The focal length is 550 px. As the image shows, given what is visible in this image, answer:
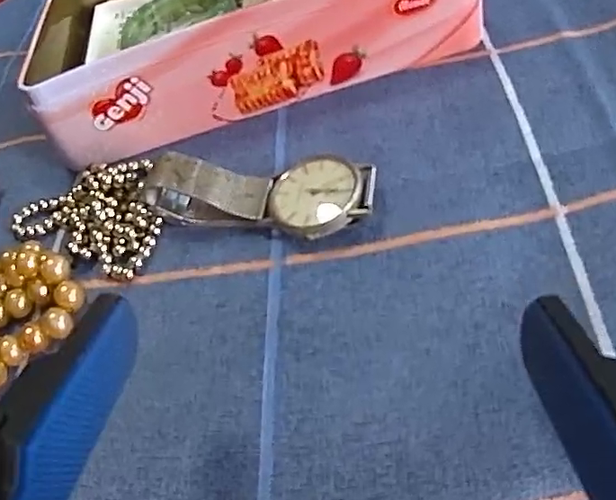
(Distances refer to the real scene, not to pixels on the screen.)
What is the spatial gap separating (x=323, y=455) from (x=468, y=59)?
0.166 metres

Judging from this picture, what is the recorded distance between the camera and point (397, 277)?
0.540 ft

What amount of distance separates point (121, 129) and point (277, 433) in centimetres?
13.7

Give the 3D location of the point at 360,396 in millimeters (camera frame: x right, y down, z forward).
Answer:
(14, 40, 145)

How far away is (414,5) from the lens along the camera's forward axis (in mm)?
197

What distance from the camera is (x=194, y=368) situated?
16.1 cm

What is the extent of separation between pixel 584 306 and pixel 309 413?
81 millimetres

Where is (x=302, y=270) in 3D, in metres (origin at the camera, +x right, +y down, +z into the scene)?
(-0.002, 0.006, 0.174)

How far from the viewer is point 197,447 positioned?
0.479ft

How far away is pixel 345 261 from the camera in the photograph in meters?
0.172

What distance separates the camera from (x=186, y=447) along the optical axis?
5.77 inches

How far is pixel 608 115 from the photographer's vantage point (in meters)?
0.177

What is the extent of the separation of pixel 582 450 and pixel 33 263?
7.11 inches

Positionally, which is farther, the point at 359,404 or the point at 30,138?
the point at 30,138

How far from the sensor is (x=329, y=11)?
19.2 cm

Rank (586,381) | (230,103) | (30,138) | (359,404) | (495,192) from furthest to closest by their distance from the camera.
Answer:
(30,138) → (230,103) → (495,192) → (359,404) → (586,381)

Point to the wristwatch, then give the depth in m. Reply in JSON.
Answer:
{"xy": [304, 203], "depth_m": 0.178}

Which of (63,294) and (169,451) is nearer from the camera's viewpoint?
(169,451)
